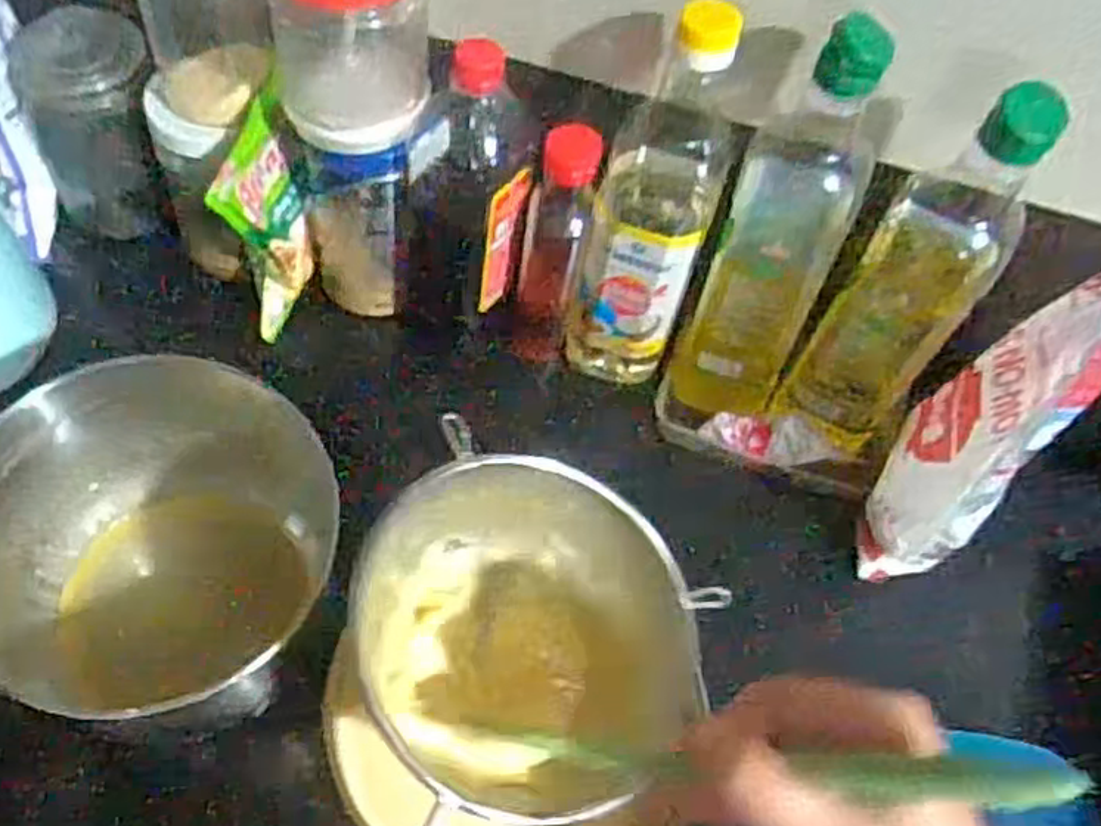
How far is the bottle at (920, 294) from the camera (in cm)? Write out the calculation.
Edges: (1052, 84), (796, 443)
Actual size ≈ 26.4 cm
Size in pixels = sqrt((1052 - 796)^2 + (443 - 84)^2) = 441 px
Focal length ≈ 950 px
Distance from the camera = focal length * actual size / size in pixels = 950 * 26.4 / 441 = 56.9 cm
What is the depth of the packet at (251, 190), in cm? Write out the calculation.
Edges: (269, 72), (274, 342)
Actual size ≈ 19.9 cm
Size in pixels = sqrt((274 - 269)^2 + (342 - 72)^2) = 270 px
Distance from the camera = focal length * actual size / size in pixels = 950 * 19.9 / 270 = 70.0 cm
